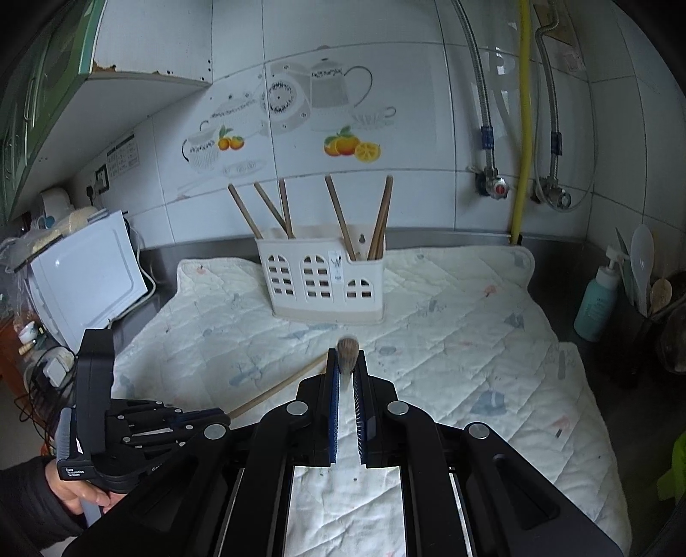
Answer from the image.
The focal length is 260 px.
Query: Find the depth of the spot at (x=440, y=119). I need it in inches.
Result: Close to 14.1 inches.
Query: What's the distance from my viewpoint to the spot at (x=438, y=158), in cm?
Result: Its depth is about 39.6 centimeters.
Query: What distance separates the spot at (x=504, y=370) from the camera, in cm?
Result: Close to 28.4 centimeters.
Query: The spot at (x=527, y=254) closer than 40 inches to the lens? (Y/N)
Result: Y.
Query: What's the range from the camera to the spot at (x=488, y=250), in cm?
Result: Somewhere near 42.1 centimeters.
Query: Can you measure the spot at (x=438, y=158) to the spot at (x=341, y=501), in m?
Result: Looks like 0.499 meters.
